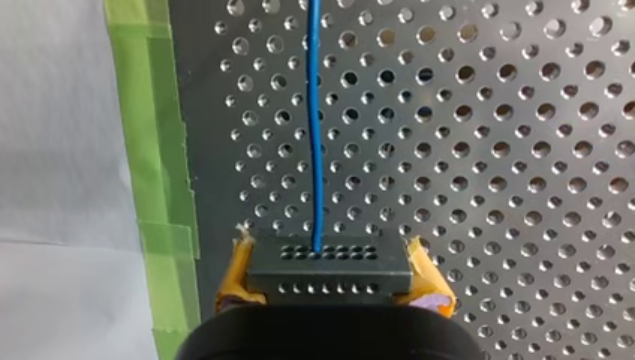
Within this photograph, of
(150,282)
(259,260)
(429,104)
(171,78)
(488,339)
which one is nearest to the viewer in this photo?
(259,260)

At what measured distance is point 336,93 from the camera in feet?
0.82

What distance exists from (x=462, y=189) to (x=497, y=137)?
3.5cm

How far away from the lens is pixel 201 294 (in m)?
0.33

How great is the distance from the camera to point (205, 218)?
0.30 metres

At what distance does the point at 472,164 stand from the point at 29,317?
37.8 cm

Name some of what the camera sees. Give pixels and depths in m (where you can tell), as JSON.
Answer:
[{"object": "black connector", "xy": [330, 264], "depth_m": 0.113}, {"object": "blue cable", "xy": [315, 128]}]

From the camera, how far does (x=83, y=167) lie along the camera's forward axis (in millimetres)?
310

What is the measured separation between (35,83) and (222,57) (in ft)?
0.45

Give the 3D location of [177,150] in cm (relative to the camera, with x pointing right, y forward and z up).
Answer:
(-8.9, 28.4, 2.6)

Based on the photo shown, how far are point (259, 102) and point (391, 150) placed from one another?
8.1 centimetres

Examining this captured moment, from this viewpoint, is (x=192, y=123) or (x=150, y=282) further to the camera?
(x=150, y=282)

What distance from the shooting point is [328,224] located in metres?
0.28

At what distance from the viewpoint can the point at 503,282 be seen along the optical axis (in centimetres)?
27.3

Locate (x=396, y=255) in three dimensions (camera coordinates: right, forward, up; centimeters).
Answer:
(2.0, 11.6, -1.6)

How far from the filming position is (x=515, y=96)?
232mm

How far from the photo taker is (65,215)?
332mm

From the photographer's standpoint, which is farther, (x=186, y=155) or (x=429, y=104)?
(x=186, y=155)
